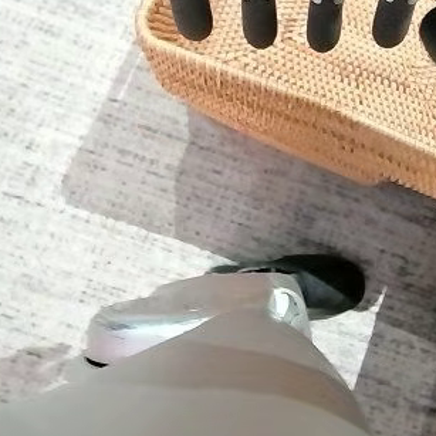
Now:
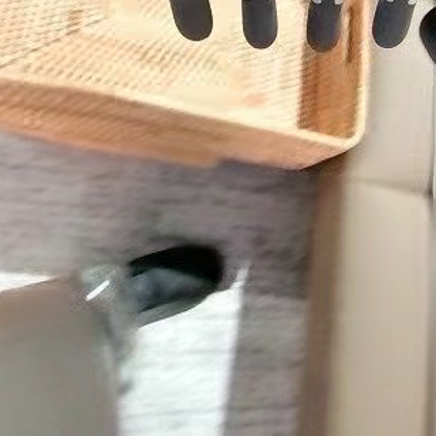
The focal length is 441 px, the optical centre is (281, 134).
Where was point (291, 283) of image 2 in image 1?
[429, 323]
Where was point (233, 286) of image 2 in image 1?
[370, 309]
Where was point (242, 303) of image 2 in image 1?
[374, 329]
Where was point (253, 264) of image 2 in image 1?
[392, 293]
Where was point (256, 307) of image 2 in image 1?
[388, 337]
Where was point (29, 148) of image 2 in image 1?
[216, 134]
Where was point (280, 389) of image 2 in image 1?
[399, 429]
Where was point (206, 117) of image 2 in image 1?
[412, 147]
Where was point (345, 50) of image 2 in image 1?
out of view
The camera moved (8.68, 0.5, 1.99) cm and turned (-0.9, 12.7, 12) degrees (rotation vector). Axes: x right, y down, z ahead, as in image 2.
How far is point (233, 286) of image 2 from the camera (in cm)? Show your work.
Match in image 1: (370, 309)
Lens distortion: small
With the camera's turn undone = (370, 309) rotated by (0.9, -12.7, -12) degrees = (304, 285)
Disparity in x = 304 - 233 = 71 px
Pixels from centre = 304 - 281 = 23 px
Depth = (focal length * move right - pixels from centre * move ahead) / disparity = (441 * 8.68 - 23 * 1.99) / 71 = (3827.88 - 45.77) / 71 = 3782.11 / 71 = 53.3 cm
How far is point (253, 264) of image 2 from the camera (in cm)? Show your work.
Match in image 1: (392, 293)
Lens distortion: small
With the camera's turn undone = (392, 293) rotated by (0.9, -12.7, -12) degrees = (321, 264)
Disparity in x = 321 - 253 = 68 px
Pixels from centre = 321 - 281 = 40 px
Depth = (focal length * move right - pixels from centre * move ahead) / disparity = (441 * 8.68 - 40 * 1.99) / 68 = (3827.88 - 79.6) / 68 = 3748.28 / 68 = 55.1 cm
